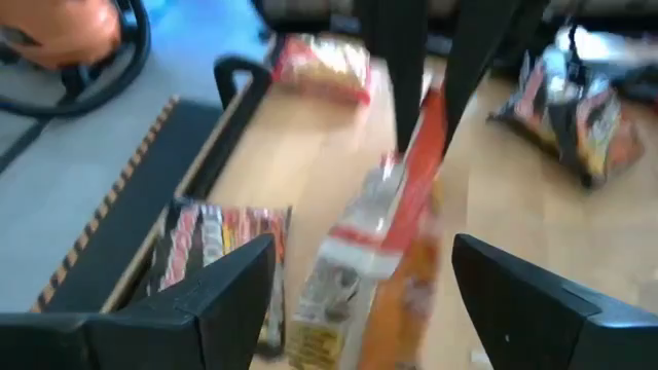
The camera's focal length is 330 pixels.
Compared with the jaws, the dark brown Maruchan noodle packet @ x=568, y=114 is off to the right.
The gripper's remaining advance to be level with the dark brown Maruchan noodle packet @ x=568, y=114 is 30.2 centimeters.
